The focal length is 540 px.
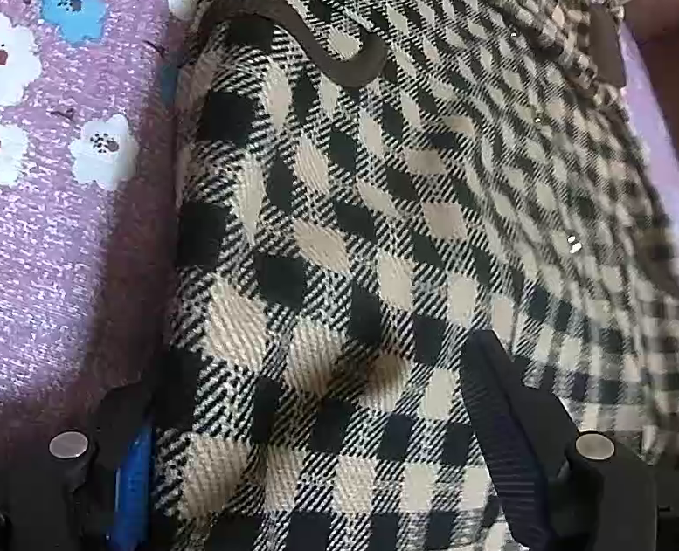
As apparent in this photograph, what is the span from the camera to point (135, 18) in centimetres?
13.1

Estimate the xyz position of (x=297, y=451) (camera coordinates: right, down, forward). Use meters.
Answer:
(-0.009, 0.039, 0.112)

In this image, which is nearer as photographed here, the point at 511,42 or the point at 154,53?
the point at 154,53

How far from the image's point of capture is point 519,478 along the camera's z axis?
85mm

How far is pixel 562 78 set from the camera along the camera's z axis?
36.8 centimetres

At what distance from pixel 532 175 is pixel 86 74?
0.220 metres

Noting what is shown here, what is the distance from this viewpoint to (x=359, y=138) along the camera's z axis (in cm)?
16.3

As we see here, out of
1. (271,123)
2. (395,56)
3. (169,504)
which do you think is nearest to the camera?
(169,504)

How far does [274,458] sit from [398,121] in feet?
0.432

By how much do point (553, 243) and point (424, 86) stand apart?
3.86 inches

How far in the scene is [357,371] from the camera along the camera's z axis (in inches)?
4.99

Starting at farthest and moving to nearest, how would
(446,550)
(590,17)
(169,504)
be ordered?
(590,17) → (446,550) → (169,504)

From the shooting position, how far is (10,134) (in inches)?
3.96

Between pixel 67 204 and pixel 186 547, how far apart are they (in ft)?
0.249

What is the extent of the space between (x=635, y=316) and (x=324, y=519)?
278mm

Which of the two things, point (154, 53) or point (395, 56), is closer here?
point (154, 53)

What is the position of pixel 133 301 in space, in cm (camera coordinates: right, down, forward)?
(-4.6, 0.7, 11.5)

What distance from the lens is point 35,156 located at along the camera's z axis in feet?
0.342

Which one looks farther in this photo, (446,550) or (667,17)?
(667,17)

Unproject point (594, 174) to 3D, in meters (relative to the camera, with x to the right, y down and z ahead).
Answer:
(0.186, -0.069, 0.355)

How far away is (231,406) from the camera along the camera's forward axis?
0.099 meters

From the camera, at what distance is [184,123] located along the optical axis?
0.125 m

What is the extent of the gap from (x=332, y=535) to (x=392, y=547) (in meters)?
0.026
